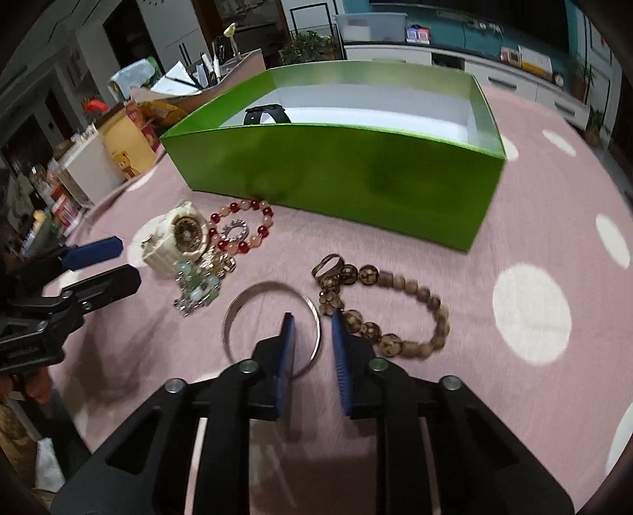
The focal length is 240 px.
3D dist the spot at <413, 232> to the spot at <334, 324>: 3.1 inches
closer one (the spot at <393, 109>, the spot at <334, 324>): the spot at <334, 324>
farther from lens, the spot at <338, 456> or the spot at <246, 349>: the spot at <246, 349>
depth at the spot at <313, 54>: 54.8 inches
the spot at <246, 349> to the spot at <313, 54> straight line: 80.8 inches
